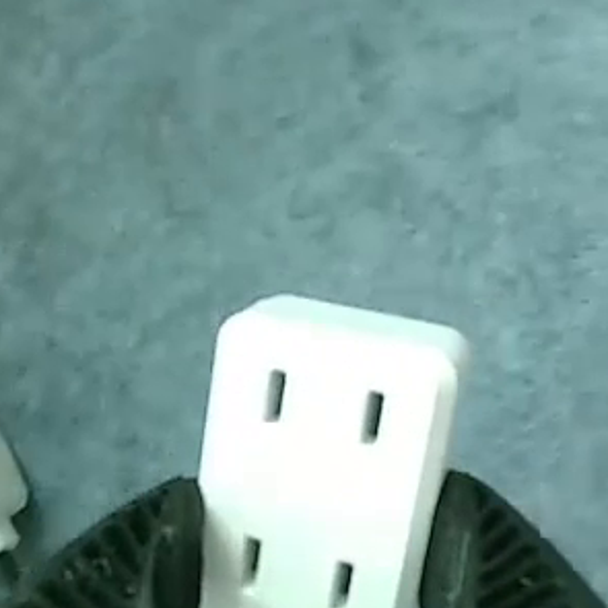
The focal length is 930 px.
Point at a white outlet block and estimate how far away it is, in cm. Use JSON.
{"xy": [328, 425], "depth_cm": 11.8}
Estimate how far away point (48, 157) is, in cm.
22.3
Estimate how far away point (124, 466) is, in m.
0.220
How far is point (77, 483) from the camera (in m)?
0.224
